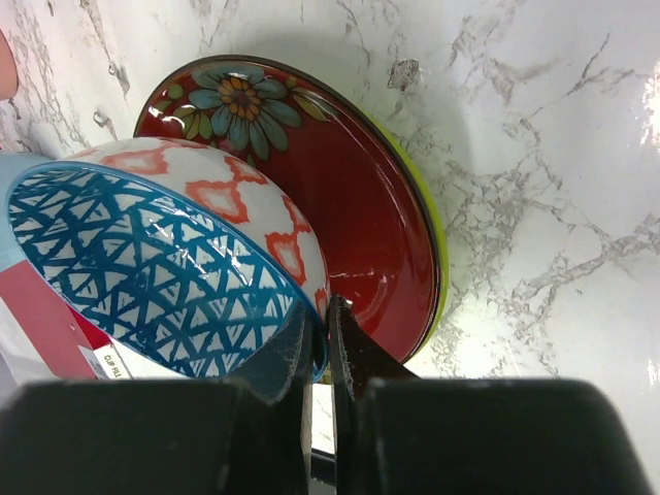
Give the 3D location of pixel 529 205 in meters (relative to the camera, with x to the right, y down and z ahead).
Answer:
(0.070, -0.015, 0.140)

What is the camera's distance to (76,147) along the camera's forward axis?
27.1 cm

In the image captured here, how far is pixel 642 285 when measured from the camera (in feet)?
0.436

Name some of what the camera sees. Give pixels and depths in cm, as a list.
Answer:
- red plate (340, 196): 15.8 cm

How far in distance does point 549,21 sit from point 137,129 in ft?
0.532

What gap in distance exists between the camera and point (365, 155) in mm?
136

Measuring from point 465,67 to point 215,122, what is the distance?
10.1cm

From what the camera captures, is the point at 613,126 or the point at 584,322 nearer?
the point at 613,126

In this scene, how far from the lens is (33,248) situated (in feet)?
0.474

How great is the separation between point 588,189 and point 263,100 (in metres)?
0.116

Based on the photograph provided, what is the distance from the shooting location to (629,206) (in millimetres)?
125

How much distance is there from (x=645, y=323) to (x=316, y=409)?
0.636 feet

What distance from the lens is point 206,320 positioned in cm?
18.3

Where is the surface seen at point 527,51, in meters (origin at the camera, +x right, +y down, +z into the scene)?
(0.060, -0.059, 0.120)

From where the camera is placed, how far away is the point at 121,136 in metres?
0.240

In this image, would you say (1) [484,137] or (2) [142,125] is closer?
(1) [484,137]

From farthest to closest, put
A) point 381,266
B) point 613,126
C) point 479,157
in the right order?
point 381,266
point 479,157
point 613,126

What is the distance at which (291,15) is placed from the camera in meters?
0.152
